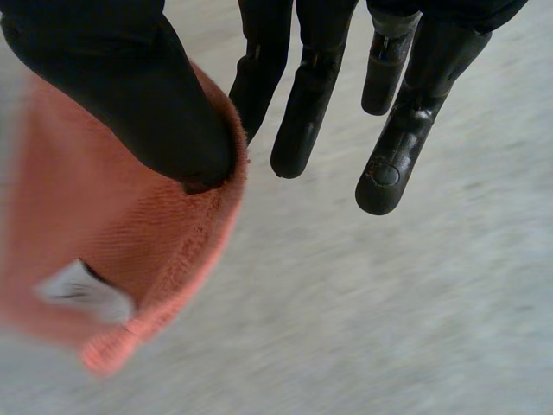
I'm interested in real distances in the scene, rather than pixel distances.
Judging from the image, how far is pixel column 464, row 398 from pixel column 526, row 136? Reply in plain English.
It's about 50.6cm.
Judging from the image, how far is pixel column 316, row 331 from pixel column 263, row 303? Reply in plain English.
It's about 10.1cm.
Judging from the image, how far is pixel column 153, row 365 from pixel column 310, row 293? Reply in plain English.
It's about 26.5cm.
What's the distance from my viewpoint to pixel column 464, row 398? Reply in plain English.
Depth: 59.4cm.
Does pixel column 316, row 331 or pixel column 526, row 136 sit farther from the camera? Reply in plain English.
It would be pixel column 526, row 136.
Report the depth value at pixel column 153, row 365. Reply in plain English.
That's 50.8cm.
